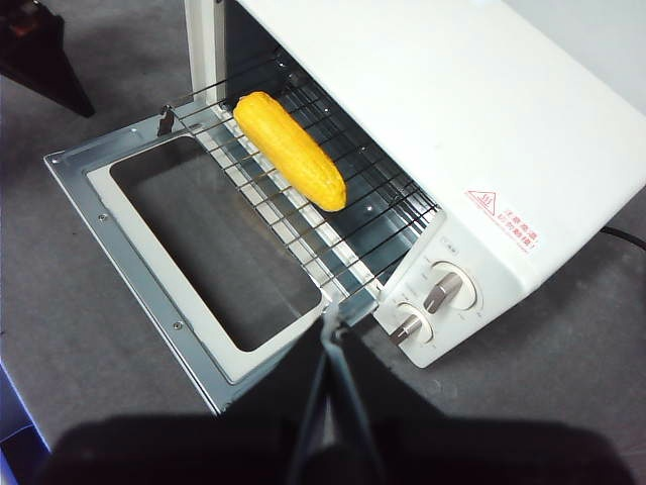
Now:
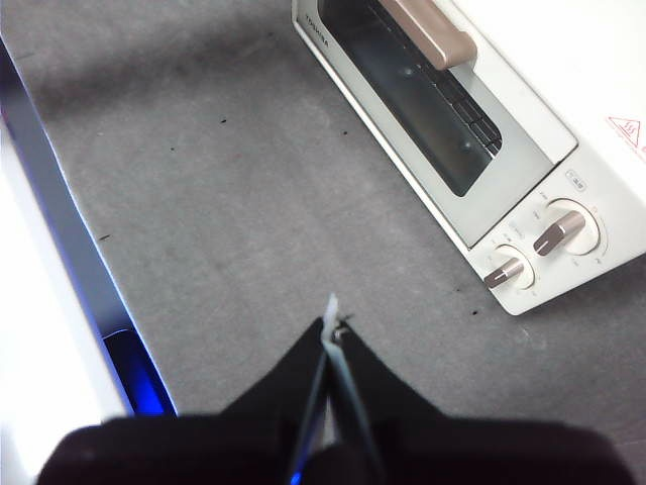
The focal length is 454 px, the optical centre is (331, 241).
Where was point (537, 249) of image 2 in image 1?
[427, 307]
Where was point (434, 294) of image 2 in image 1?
hidden
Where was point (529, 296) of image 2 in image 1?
[431, 349]
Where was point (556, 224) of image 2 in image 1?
[438, 285]
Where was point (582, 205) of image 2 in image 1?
[458, 267]
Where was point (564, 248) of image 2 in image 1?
[450, 305]
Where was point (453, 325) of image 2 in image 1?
hidden
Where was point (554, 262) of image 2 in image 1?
[444, 317]
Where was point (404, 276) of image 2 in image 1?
hidden
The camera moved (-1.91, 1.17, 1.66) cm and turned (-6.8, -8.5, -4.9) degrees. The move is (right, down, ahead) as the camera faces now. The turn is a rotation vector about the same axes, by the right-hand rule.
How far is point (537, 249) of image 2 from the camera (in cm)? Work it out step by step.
In image 1: (427, 307)
Lens distortion: small
Corrected for the turn = (427, 307) rotated by (6.8, 8.5, 4.9) degrees = (495, 265)
Disparity in x = 495 − 537 = -42 px
Pixels from centre = 495 − 331 = 164 px
Depth = (focal length × move right − pixels from centre × move ahead) ÷ disparity = (454 × (-1.91) − 164 × 1.66) ÷ (-42) = (-867.14 − 272.24) ÷ (-42) = -1139.38 ÷ (-42) = 27.1 cm
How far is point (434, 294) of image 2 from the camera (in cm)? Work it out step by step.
In image 1: hidden, so can't triangulate
Depth by eye ≈ 41.0 cm
